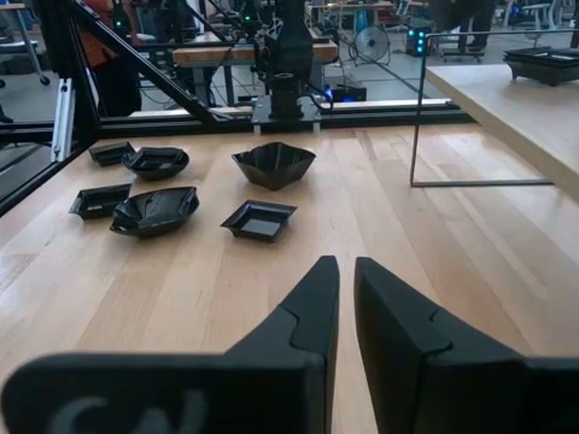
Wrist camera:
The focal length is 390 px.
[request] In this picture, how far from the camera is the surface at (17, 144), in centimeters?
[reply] 73.4 cm
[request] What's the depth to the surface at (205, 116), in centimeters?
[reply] 74.6 cm
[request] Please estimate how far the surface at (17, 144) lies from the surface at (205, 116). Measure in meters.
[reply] 0.343 m
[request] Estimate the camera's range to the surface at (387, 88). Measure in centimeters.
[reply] 305.0 cm
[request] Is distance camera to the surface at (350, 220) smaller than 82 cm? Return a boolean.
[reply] true
